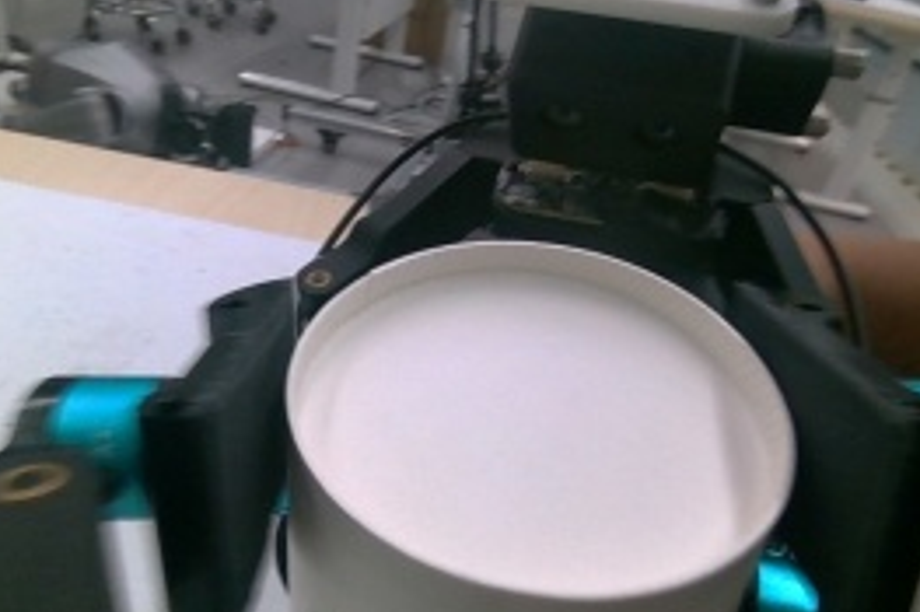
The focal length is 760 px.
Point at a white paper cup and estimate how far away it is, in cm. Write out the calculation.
Location: (543, 442)
Endpoints: (295, 494), (785, 494)
Span in pixels = 785 - 295 = 490 px
Real span ~ 5.0 cm
Depth = focal length * real span / span in pixels = 760 * 5.0 / 490 = 7.8 cm
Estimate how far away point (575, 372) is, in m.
0.090
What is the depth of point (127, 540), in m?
0.257
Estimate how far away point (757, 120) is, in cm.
15.0
